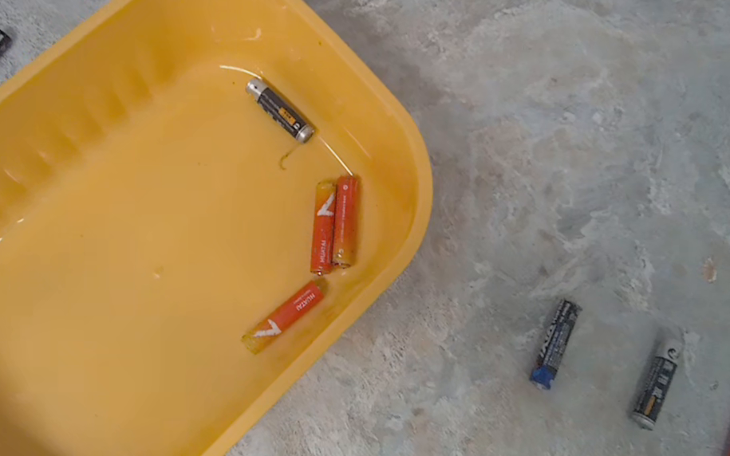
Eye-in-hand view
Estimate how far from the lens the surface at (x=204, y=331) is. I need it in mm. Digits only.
265
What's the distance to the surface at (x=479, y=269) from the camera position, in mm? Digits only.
290
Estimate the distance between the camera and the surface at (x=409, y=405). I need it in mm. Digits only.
273
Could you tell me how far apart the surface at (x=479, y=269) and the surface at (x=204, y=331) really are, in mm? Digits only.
145
